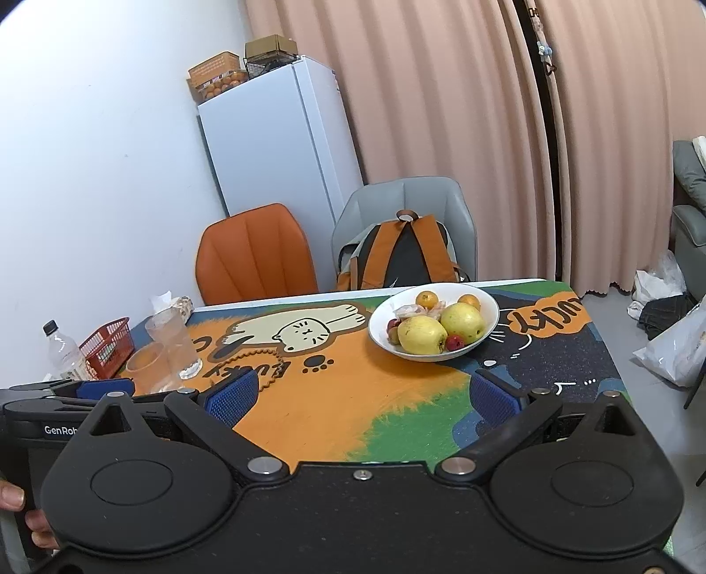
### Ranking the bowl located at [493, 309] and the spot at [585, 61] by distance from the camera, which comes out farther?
The spot at [585, 61].

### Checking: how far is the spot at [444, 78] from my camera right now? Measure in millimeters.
1296mm.

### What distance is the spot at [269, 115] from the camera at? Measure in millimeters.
1127mm.

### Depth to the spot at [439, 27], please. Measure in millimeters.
1163mm.

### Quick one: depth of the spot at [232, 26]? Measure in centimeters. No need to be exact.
131cm.

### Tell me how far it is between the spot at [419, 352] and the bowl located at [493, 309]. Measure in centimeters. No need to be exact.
14cm.

